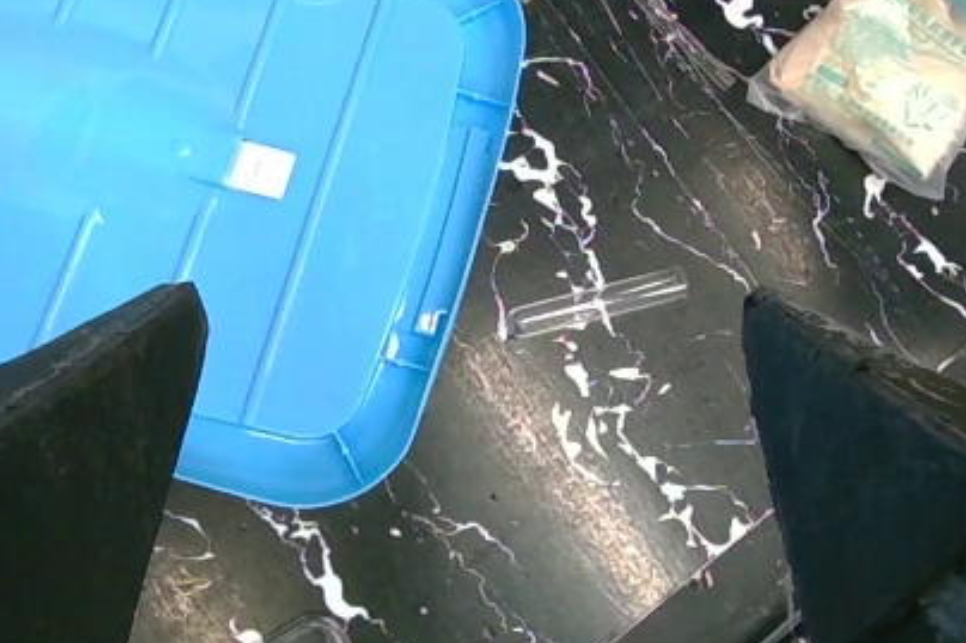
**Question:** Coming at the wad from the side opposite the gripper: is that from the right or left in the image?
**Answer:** right

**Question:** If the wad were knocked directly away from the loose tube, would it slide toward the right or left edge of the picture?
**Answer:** right

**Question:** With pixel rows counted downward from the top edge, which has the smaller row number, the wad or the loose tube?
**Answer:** the wad

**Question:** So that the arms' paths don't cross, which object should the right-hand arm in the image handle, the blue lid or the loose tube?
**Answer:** the loose tube

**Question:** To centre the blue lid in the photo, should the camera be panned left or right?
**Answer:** left

